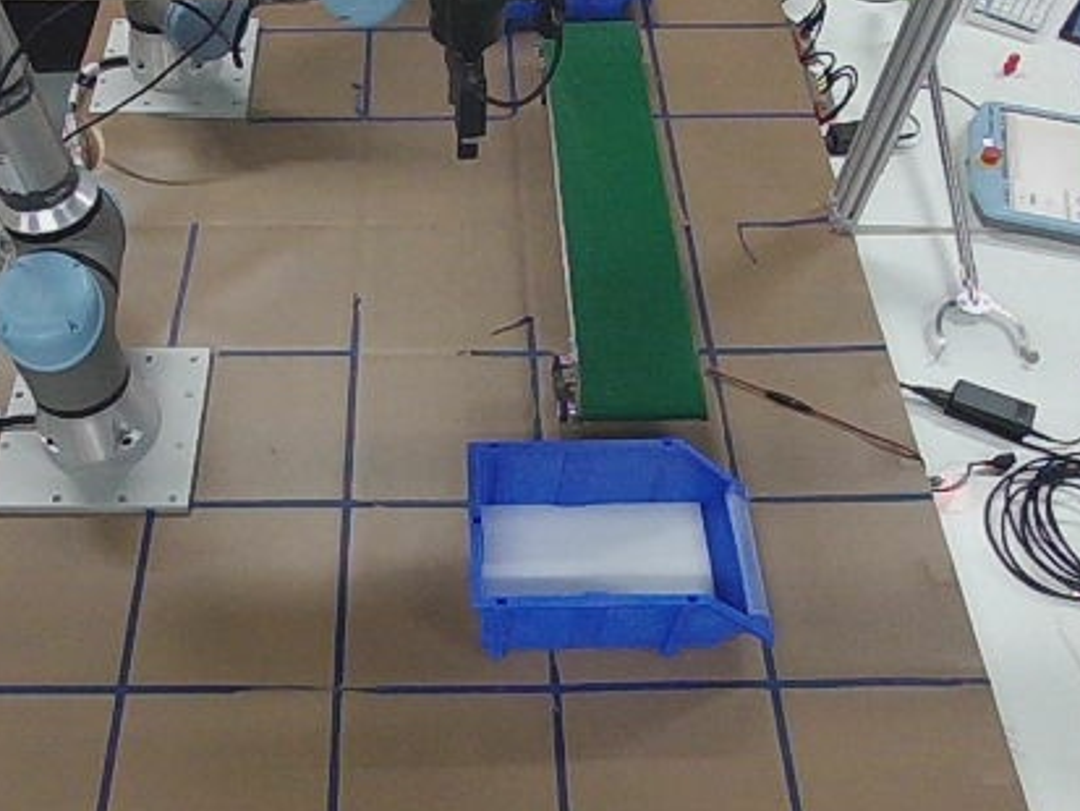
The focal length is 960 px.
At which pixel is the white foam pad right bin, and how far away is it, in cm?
(524, 548), 111.3 cm
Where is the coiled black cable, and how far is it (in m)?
(1018, 511), 1.248 m
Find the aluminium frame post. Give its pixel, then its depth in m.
(937, 11), 1.124 m
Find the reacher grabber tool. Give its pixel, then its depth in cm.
(971, 299), 142.5 cm
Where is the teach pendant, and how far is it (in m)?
(1039, 171), 1.530 m
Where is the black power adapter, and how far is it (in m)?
(976, 404), 1.323 m
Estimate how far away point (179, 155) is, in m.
1.491
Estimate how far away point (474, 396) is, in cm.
125.9
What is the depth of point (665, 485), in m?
1.115
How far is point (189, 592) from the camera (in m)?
1.122
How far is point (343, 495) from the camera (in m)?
1.185
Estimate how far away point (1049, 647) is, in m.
1.159
